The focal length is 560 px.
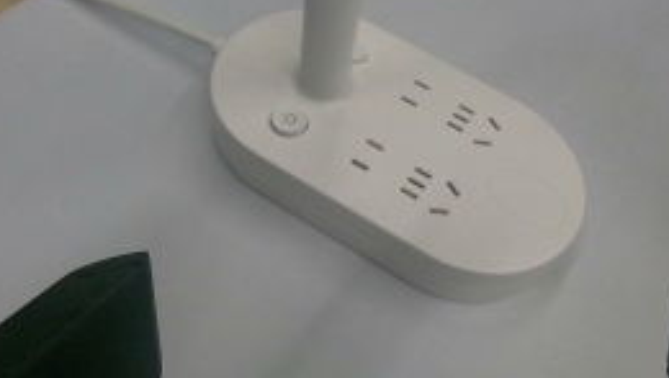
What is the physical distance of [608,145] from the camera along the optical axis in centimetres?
29.9

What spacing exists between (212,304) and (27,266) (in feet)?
0.252

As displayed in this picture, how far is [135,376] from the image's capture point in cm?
8.1

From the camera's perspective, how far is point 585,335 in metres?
0.238

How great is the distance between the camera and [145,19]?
0.992 ft

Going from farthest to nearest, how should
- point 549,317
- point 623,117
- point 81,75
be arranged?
point 623,117
point 81,75
point 549,317

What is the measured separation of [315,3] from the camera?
0.216 meters

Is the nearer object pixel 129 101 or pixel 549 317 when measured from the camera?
pixel 549 317

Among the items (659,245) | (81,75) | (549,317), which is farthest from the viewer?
(81,75)

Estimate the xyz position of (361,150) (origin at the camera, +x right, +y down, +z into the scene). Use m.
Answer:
(0.012, -0.016, 0.242)

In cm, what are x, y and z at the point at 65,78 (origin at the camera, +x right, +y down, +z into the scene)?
(-13.2, -5.4, 28.6)

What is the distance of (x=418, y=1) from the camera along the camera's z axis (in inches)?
13.54

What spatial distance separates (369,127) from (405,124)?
0.017 m

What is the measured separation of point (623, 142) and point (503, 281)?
0.136 meters

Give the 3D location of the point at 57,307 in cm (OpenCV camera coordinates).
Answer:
(-3.6, 1.5, 7.3)

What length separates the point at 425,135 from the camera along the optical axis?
25.0cm

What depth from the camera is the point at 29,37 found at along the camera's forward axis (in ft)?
0.979

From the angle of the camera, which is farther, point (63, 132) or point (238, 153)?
point (63, 132)

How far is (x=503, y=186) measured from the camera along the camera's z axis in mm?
238

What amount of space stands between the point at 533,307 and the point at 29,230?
0.221m

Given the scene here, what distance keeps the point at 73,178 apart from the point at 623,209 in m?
0.265

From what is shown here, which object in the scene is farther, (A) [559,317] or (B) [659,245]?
(B) [659,245]

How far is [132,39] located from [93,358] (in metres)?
0.262
